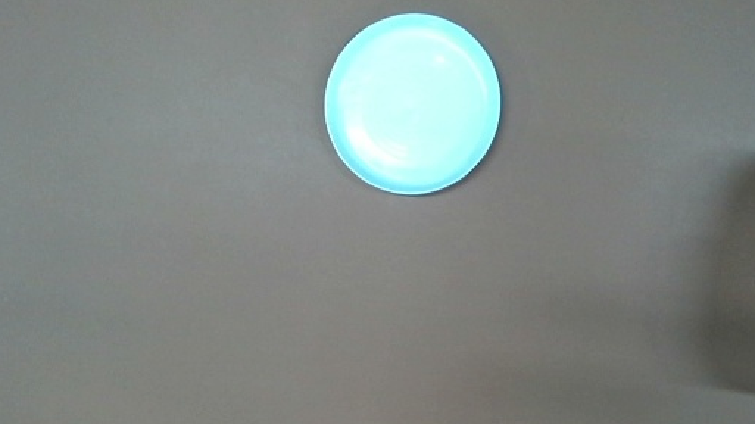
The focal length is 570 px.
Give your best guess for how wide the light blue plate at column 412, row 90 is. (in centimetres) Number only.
18.3
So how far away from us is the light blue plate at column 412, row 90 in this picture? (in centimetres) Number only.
60.4
